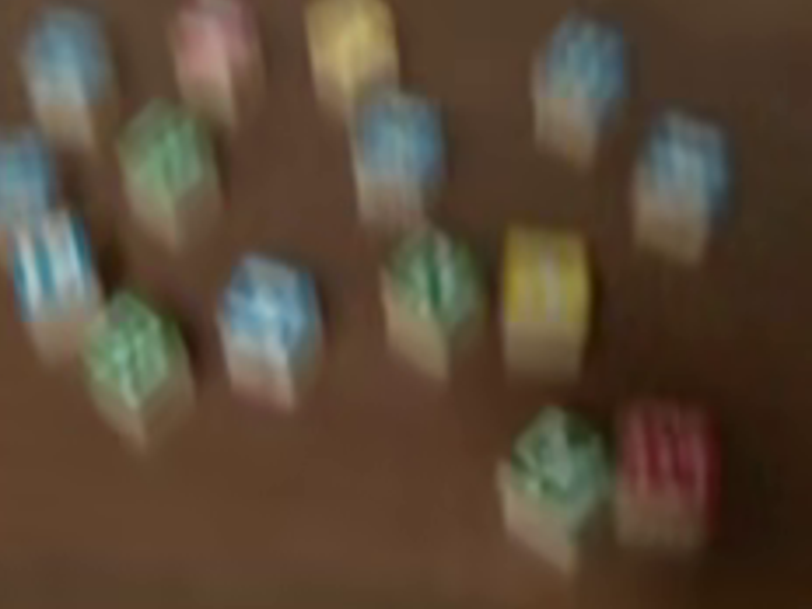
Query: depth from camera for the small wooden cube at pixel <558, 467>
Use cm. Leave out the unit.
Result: 40.5
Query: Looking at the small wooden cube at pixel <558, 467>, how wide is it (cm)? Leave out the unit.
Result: 3.6
